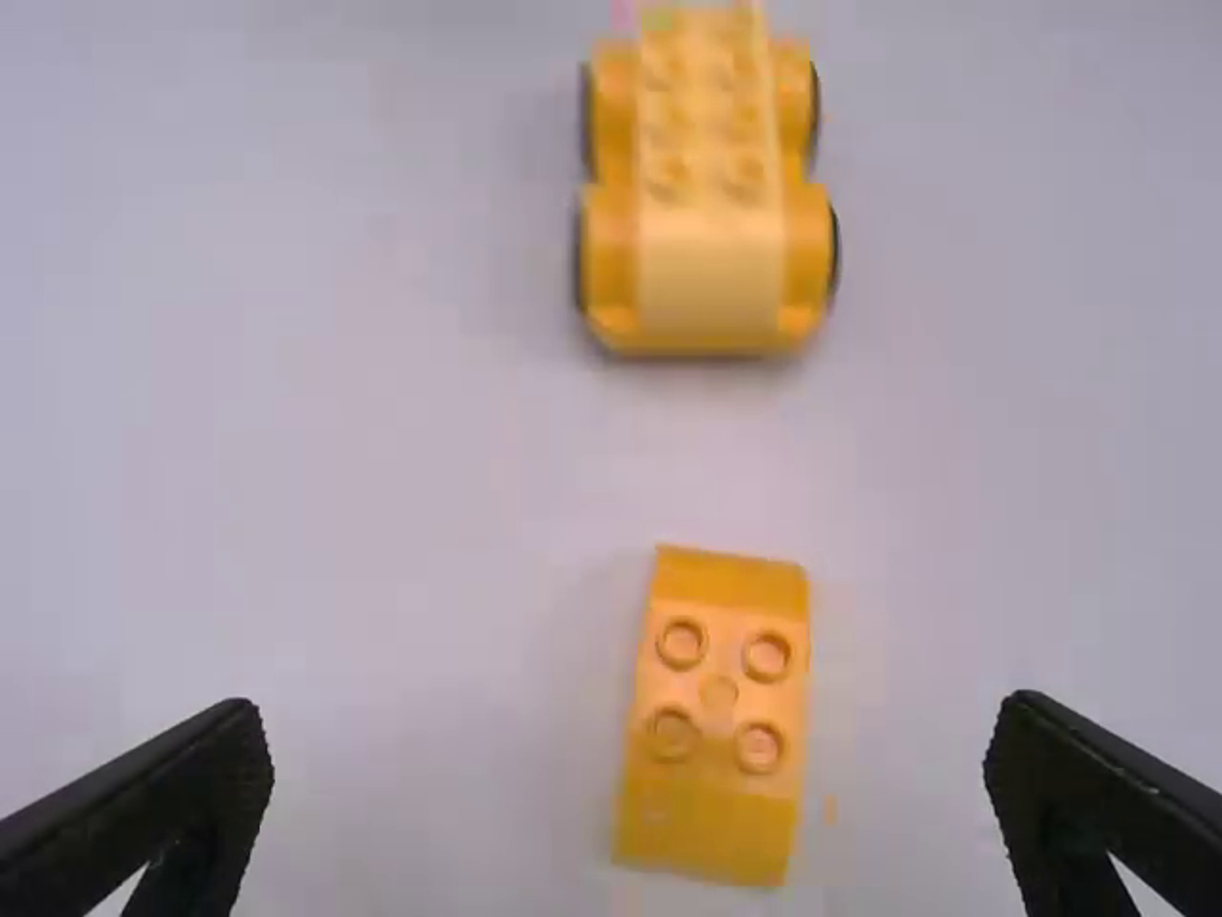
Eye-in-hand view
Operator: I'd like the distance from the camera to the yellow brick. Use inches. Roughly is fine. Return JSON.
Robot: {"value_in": 5}
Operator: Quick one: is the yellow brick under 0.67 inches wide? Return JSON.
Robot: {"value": false}
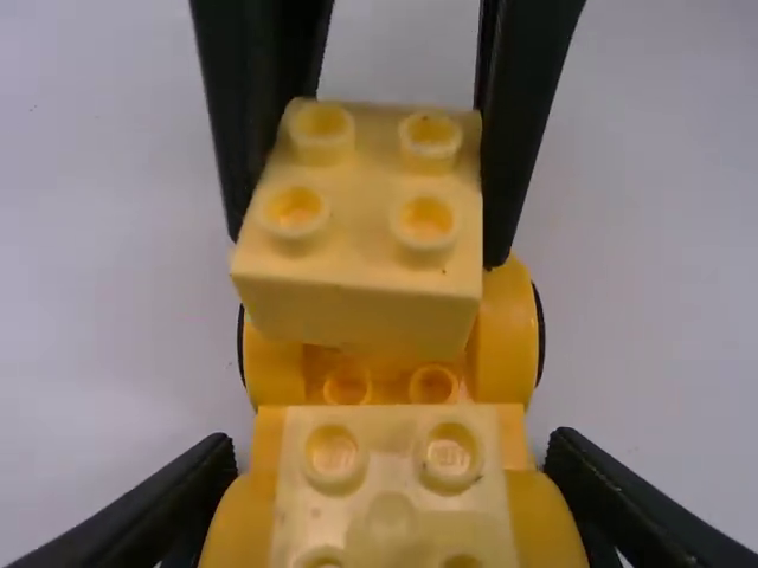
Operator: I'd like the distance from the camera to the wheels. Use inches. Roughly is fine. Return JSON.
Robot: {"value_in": 3}
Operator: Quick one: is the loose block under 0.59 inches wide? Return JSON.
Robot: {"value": false}
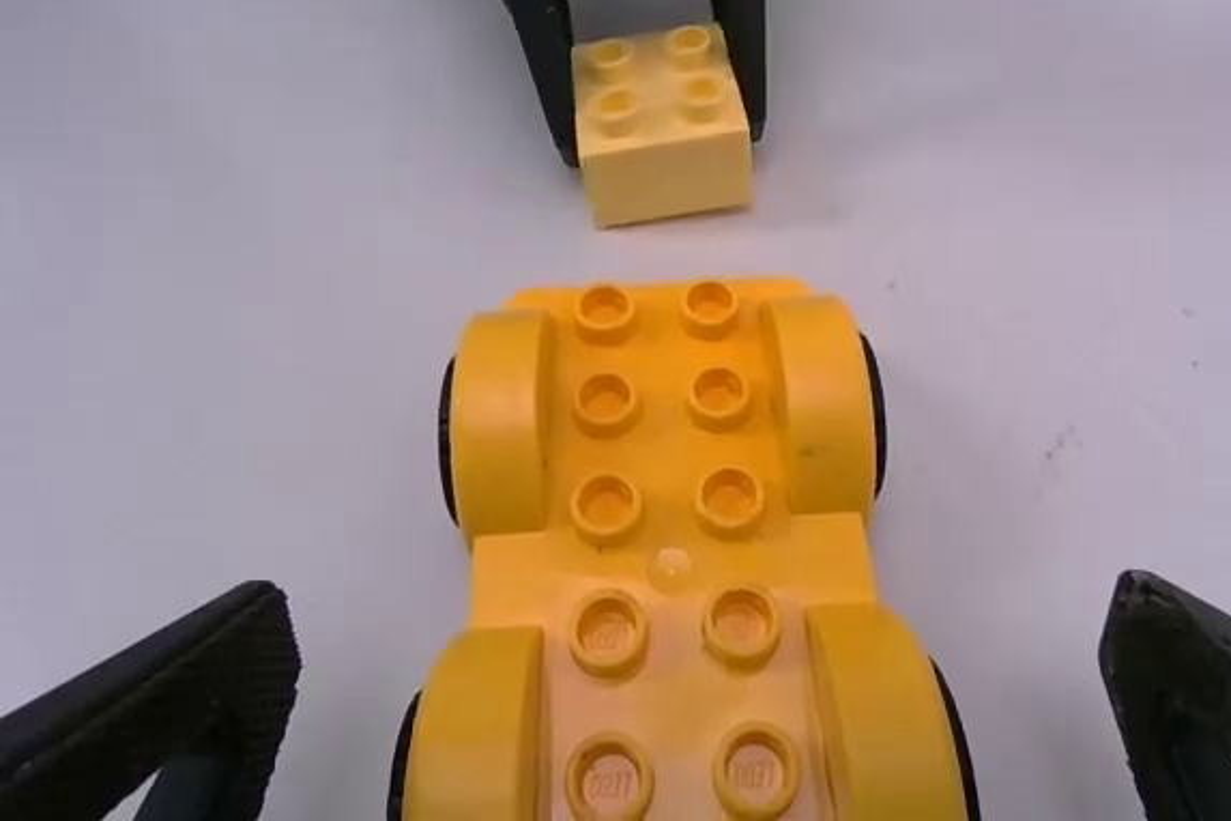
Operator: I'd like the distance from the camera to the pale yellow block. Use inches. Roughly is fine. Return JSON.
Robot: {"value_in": 6}
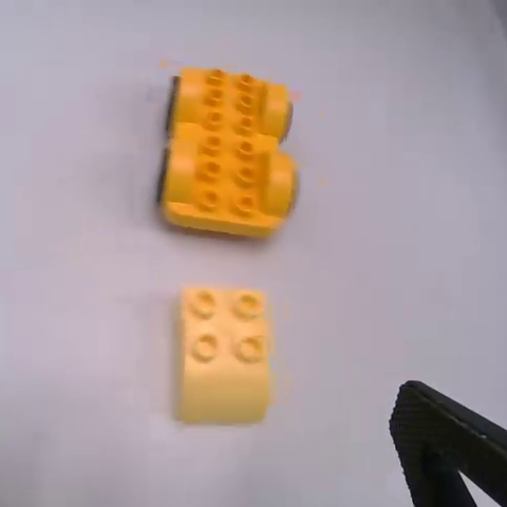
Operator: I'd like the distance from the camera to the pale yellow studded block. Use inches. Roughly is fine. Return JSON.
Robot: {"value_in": 6}
